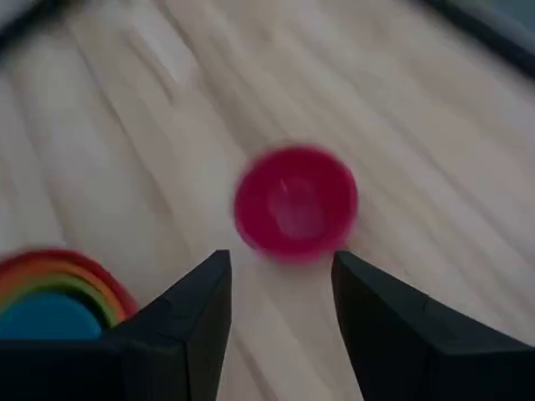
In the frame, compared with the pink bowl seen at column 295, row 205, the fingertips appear lower.
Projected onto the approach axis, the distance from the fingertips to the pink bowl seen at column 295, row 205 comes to 252 mm.
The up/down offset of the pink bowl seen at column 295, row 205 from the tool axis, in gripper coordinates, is 78 mm down.
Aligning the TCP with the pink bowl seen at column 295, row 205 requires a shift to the right.
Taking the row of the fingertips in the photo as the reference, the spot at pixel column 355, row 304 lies below it.
